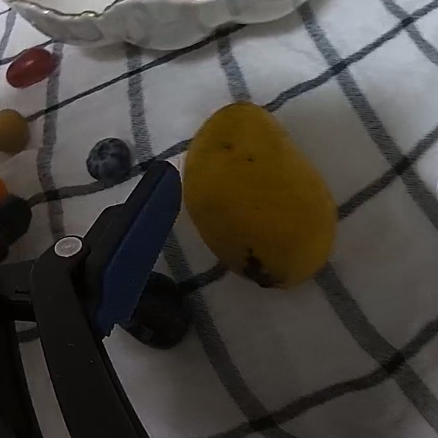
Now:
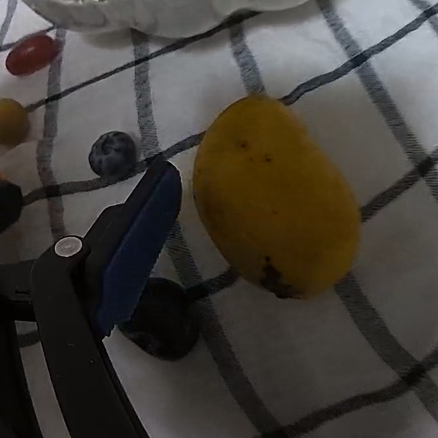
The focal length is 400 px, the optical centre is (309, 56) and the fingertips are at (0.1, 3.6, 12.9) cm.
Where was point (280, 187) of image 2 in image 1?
[262, 186]
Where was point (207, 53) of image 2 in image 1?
[196, 64]
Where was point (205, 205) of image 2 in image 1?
[193, 203]
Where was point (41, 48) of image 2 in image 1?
[39, 61]
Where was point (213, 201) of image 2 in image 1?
[200, 200]
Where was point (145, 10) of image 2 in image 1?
[137, 25]
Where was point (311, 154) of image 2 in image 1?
[290, 155]
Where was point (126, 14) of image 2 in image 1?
[119, 29]
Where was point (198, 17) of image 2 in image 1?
[186, 31]
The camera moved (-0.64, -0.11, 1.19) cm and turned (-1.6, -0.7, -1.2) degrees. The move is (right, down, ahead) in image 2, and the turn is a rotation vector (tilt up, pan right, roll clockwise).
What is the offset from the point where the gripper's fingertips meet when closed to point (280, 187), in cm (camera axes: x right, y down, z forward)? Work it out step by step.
In image 1: (262, 186)
Lens distortion: too large to triangulate
Estimated depth ~ 11.6 cm
Right of the camera ~ -0.9 cm
Down from the camera ~ 4.0 cm
From the fingertips = (right, down, depth) - fingertips = (-0.9, 4.0, 11.6) - (0.1, 3.6, 12.9) = (-1.0, 0.4, -1.3) cm
Is that point where the fingertips would close? yes
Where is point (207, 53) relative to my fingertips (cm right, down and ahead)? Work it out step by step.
In image 1: (196, 64)
Lens distortion: small
Corrected for the turn = (196, 64) rotated by (1.6, 0.7, 1.2) degrees = (201, 51)
Parallax in x = 201 - 207 = -6 px, too small to triangulate
Estimated depth ~ 19.7 cm
Right of the camera ~ -5.2 cm
Down from the camera ~ -0.1 cm
From the fingertips = (right, down, depth) - fingertips = (-5.2, -0.1, 19.7) - (0.1, 3.6, 12.9) = (-5.3, -3.7, 6.8) cm
Is that point where the fingertips would close? no
